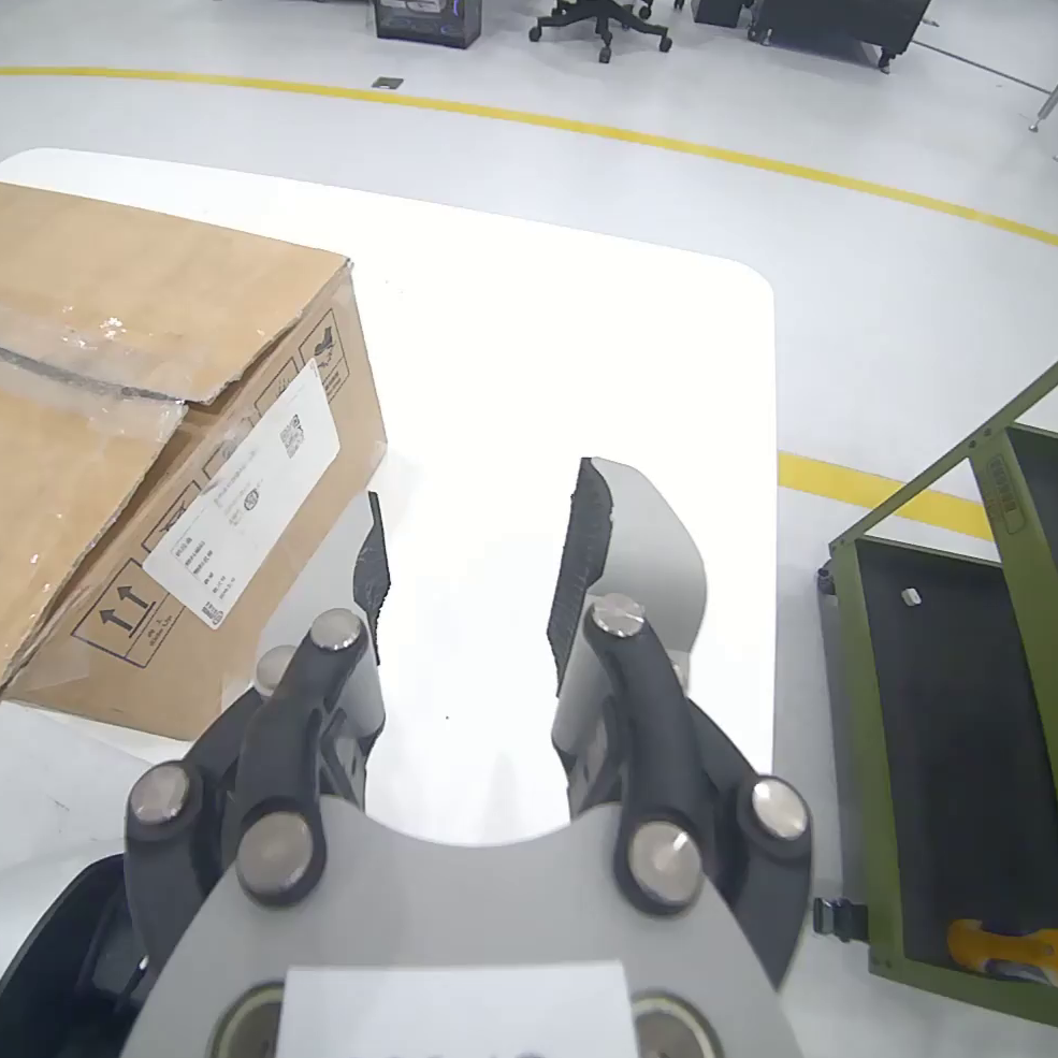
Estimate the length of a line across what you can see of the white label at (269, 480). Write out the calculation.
True size ≈ 12.6 cm
Opposite edges: (177, 599), (328, 406)
Size in the image = √((328 - 177)² + (599 - 406)²) = 245 px
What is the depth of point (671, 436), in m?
0.419
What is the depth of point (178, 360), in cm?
22.6
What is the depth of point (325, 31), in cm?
242.8
